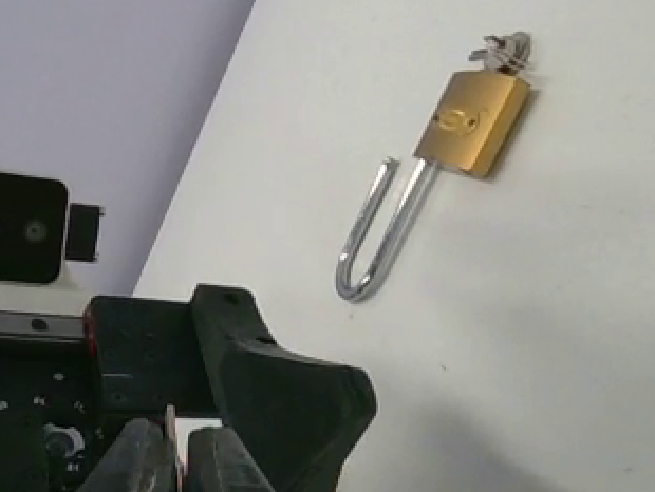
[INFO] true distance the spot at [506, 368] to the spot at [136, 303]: 6 in
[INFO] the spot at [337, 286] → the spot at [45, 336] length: 9 in
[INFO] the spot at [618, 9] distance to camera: 15 in
